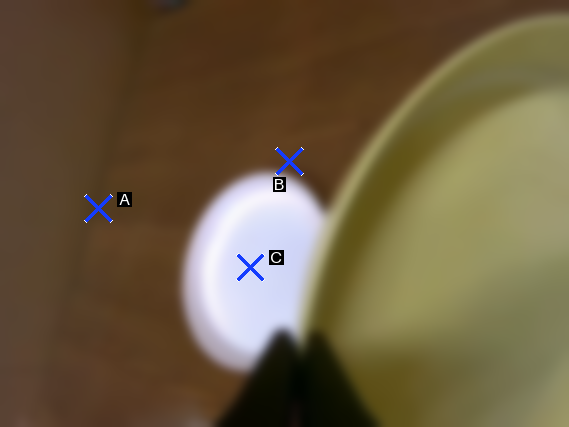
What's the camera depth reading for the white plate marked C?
About 0.390 m.
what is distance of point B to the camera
It's roughly 0.400 m from the lens.
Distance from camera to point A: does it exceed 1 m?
No
